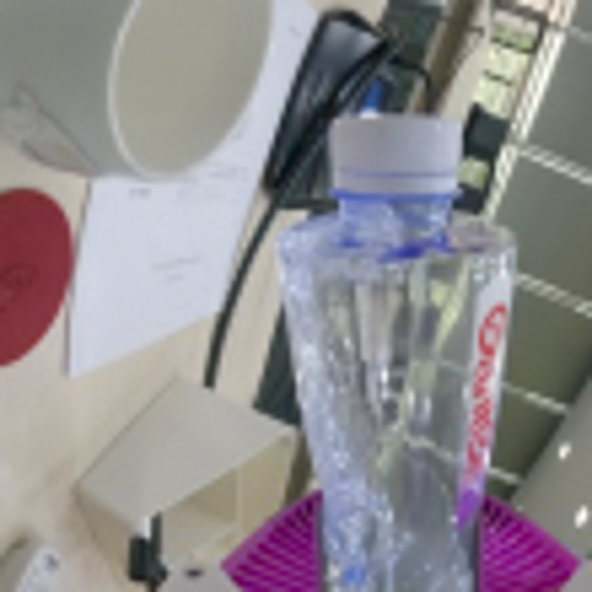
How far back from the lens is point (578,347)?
Close to 475.8 cm.
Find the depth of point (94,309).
The camera is 27.7 cm from point (94,309).
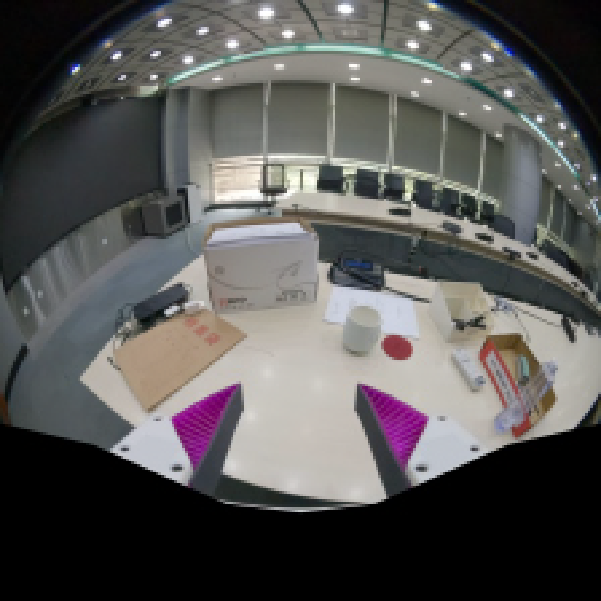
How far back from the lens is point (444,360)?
Close to 54.9 cm.
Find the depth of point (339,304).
The camera is 74.5 cm from point (339,304).
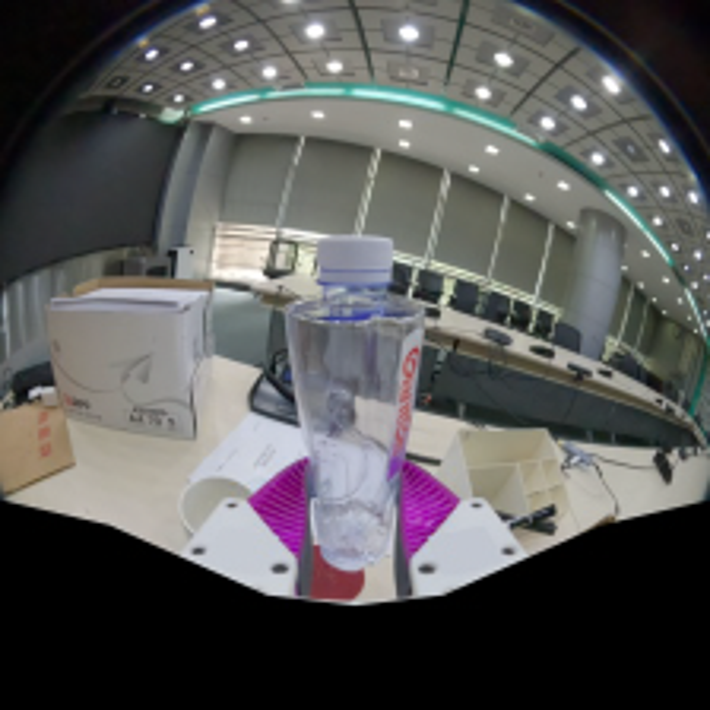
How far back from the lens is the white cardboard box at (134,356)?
Close to 29.0 cm.
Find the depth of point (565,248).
The camera is 468.6 cm from point (565,248).
